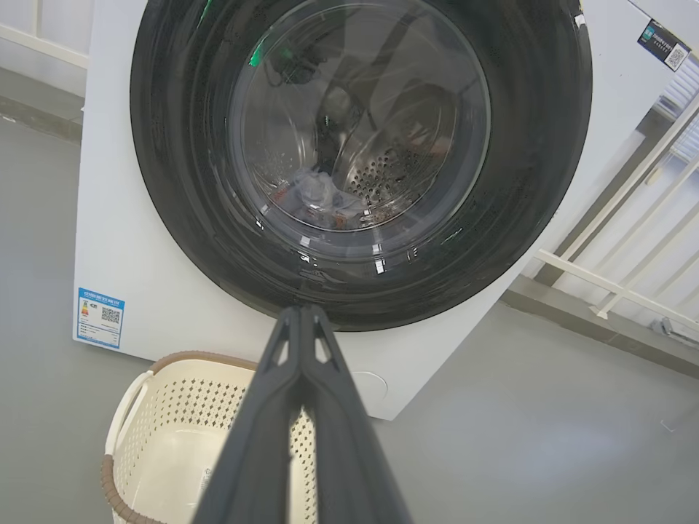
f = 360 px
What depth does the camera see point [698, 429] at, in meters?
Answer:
1.183m.
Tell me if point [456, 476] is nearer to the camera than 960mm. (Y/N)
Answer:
Y.
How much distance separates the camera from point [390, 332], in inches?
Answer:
20.9in.
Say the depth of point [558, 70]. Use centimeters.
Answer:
33.8cm.
